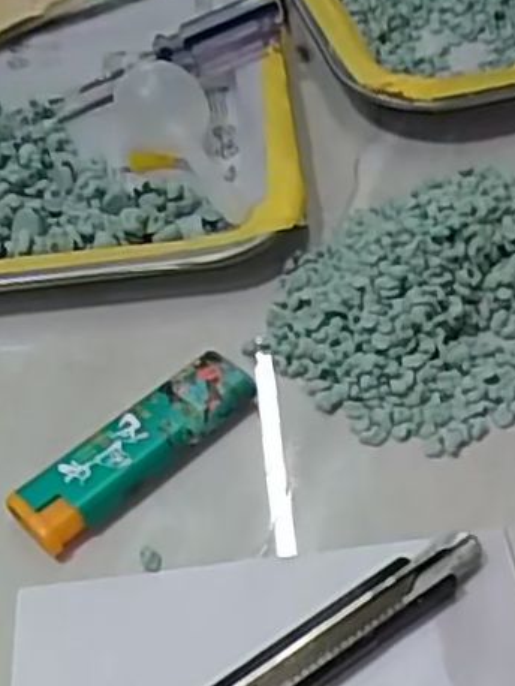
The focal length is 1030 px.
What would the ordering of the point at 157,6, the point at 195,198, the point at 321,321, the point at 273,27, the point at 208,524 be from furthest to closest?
the point at 157,6
the point at 273,27
the point at 195,198
the point at 321,321
the point at 208,524

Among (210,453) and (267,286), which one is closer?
(210,453)

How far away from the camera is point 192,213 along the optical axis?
0.381 m

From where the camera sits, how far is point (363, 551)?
28.0 cm

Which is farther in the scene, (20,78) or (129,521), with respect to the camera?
(20,78)

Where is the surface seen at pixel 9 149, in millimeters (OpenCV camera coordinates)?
(-100, -78, 414)

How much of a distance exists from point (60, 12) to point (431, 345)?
0.936 feet

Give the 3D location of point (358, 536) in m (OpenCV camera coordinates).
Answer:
(0.028, 0.054, 0.284)

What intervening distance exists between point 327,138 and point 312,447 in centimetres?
15.4

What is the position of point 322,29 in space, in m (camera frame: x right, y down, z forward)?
(0.026, -0.127, 0.423)

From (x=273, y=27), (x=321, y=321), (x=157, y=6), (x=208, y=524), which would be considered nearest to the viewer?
(x=208, y=524)

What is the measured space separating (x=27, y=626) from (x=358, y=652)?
0.293 feet

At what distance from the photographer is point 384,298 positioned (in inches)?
12.60

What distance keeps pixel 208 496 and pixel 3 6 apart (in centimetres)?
31.3

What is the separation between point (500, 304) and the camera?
335mm

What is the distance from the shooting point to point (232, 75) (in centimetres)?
43.3

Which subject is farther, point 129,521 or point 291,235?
point 291,235

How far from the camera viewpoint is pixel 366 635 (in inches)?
10.05

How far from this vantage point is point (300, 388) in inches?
12.67

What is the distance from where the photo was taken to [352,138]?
1.356 ft

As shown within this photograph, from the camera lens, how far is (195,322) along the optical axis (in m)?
0.351

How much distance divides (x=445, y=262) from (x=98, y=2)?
0.267 metres

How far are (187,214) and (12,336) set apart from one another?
7.9 cm
